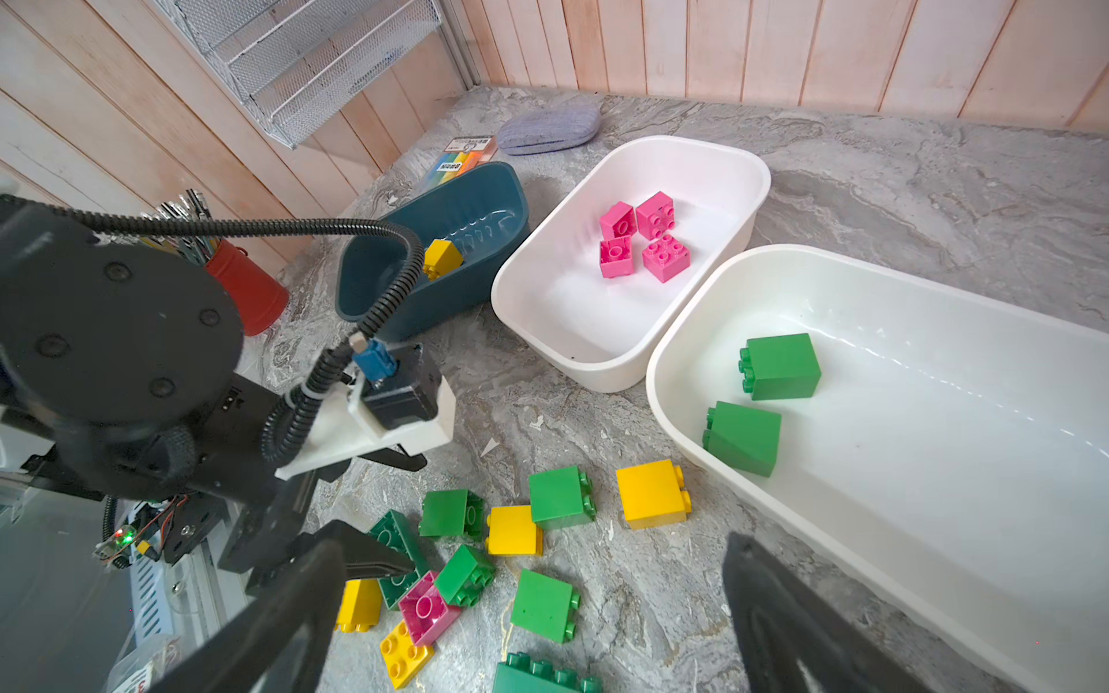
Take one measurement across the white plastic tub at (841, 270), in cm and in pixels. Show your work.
Actual size ≈ 16.8 cm
Edges: (862, 582), (950, 287)
Apparent size = √((950 − 862)² + (582 − 287)²) = 308 px
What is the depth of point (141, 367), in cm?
12.7
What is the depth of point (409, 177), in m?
0.69
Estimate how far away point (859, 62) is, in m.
0.40
